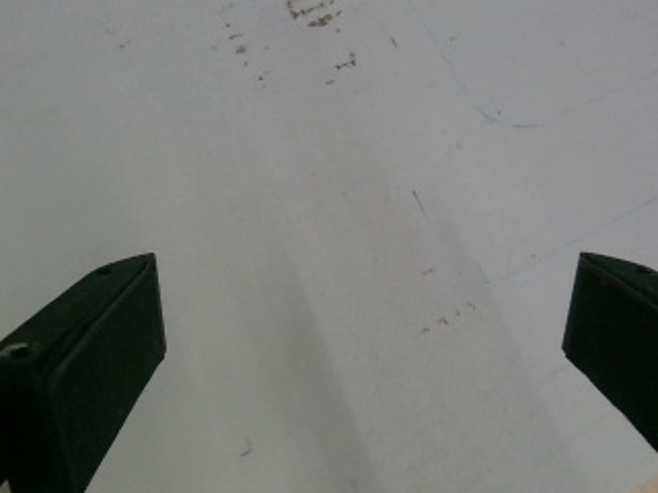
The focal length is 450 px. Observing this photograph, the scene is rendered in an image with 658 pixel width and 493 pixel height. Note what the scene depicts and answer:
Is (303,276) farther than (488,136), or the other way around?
(488,136)

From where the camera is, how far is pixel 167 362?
219mm

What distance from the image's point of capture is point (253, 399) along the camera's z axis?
219 millimetres

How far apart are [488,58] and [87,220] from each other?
258mm

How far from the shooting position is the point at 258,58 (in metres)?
0.267

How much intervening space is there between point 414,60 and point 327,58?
0.054 m

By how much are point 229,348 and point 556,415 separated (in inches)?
6.80

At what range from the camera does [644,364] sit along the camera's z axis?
7.5 centimetres

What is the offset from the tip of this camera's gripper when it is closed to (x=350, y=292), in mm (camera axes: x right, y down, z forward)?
(4, 16, 125)

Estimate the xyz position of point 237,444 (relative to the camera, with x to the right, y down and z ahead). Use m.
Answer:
(-0.044, 0.095, 0.213)

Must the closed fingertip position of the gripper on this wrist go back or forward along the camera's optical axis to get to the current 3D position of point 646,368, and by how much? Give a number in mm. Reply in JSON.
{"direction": "back", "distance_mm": 37}

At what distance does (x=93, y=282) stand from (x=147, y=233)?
16.3 centimetres

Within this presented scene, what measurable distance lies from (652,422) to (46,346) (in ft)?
0.313

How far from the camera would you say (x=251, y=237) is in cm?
23.9

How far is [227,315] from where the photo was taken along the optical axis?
22.7 cm

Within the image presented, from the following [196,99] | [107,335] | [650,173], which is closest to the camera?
[107,335]

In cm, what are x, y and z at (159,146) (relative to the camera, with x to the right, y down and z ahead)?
(-9.4, -5.5, 24.6)

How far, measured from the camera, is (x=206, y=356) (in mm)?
221

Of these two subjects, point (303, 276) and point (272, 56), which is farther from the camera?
point (272, 56)

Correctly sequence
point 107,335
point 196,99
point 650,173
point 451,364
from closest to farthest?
1. point 107,335
2. point 451,364
3. point 196,99
4. point 650,173

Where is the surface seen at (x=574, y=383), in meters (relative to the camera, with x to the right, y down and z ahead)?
(0.131, 0.073, 0.239)

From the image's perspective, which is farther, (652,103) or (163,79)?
(652,103)

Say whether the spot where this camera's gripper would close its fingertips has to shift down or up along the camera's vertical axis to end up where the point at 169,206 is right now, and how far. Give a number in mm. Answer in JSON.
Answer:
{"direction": "up", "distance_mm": 30}

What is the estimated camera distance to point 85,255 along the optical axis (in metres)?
0.227

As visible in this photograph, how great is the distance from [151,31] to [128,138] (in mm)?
71

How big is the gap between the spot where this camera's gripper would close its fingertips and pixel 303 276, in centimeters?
12.6

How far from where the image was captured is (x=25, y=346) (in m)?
0.060
